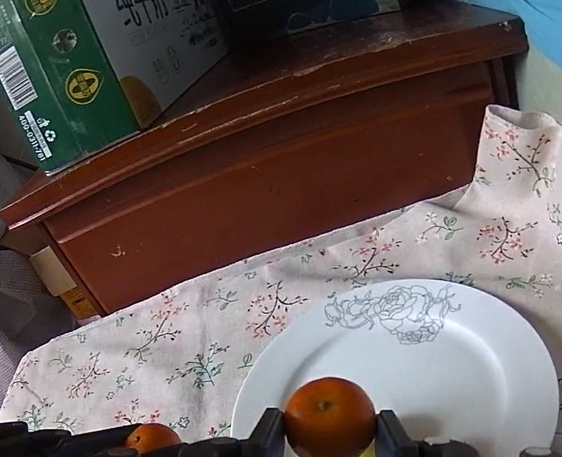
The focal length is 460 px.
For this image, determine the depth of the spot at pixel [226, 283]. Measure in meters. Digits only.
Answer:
0.431
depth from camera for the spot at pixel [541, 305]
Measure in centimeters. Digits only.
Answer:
27.7
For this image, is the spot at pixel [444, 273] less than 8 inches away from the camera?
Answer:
no
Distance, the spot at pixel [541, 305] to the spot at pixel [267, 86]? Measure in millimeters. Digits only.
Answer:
251
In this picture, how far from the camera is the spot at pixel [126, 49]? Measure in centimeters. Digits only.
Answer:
35.7
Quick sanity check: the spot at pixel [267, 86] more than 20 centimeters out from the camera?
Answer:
yes
